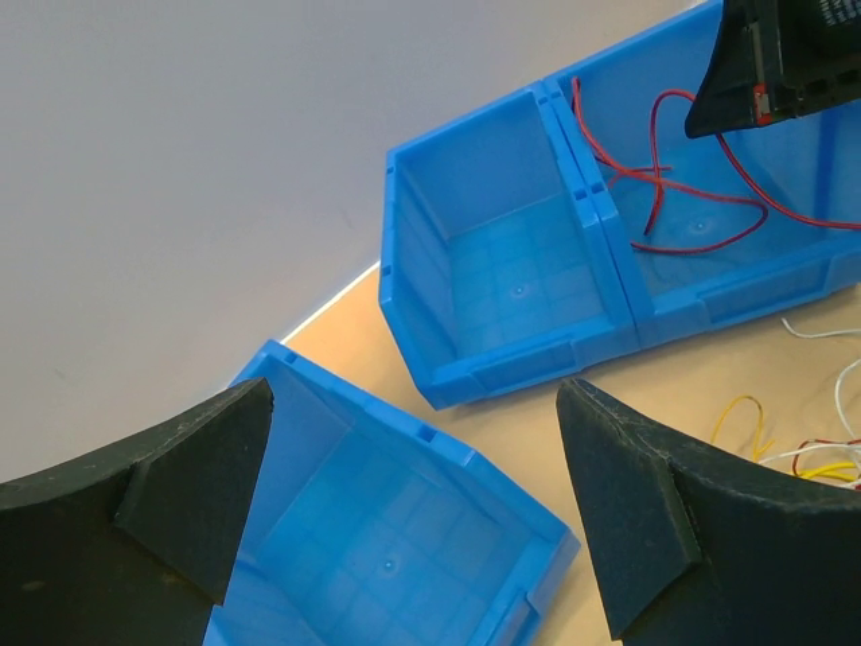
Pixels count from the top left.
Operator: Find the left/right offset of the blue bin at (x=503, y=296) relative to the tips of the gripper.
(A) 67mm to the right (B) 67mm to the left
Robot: A
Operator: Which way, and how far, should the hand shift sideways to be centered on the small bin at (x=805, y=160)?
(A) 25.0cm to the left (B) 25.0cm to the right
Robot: B
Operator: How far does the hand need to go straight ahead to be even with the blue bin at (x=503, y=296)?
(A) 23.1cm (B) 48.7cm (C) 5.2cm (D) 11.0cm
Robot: A
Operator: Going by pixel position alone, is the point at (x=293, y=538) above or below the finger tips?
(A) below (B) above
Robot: A
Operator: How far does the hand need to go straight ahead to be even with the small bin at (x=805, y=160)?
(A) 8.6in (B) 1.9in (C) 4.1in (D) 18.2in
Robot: A
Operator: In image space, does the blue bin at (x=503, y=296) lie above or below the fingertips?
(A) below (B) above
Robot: B
